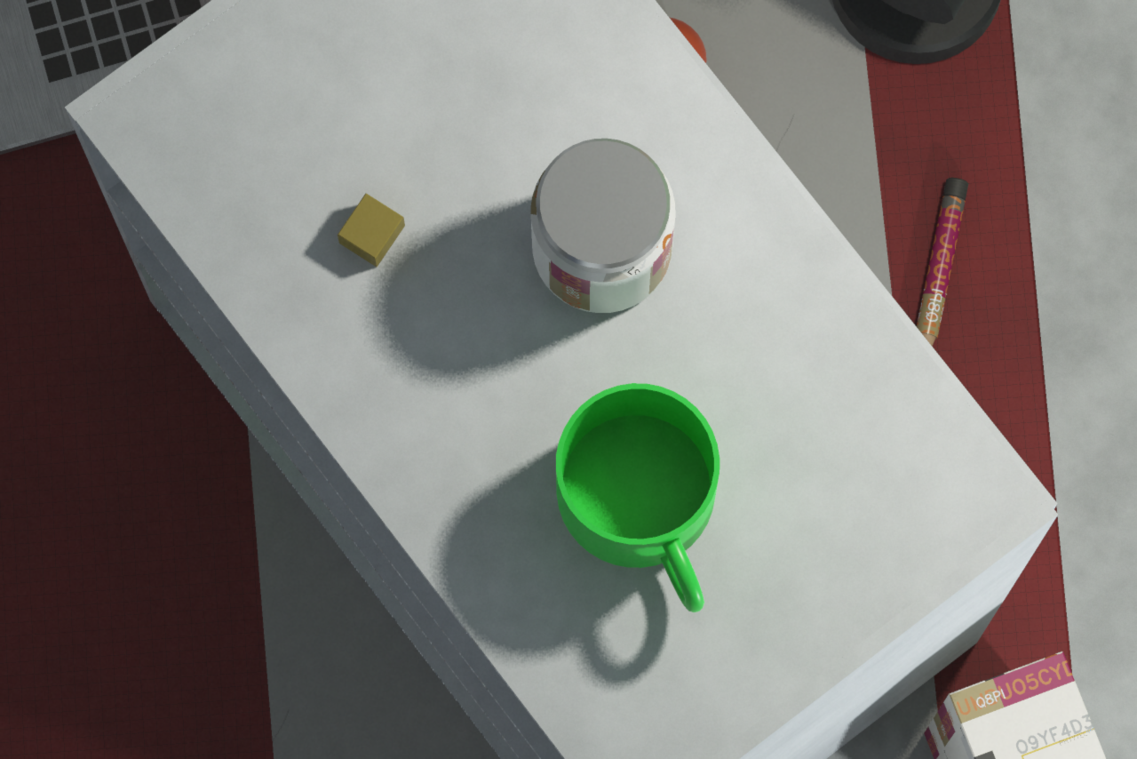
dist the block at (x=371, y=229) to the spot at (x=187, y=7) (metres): 0.58
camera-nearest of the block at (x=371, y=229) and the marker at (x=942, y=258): block
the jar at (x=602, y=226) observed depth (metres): 2.26
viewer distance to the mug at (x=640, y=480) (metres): 2.33
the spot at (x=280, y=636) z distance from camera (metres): 2.81
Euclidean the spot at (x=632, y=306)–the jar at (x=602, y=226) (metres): 0.10
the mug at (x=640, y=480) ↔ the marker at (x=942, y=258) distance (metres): 0.57
